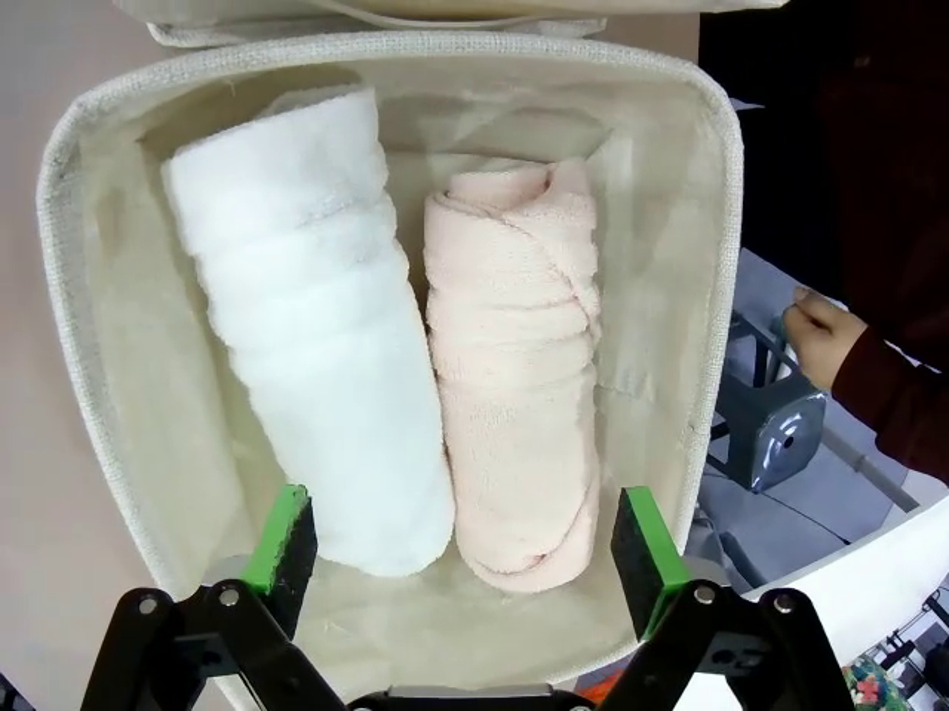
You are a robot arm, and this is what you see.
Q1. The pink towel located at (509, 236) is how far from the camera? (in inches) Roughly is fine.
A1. Its depth is about 7 in.

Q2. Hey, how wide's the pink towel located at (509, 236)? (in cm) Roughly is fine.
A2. About 7 cm, judging by the image.

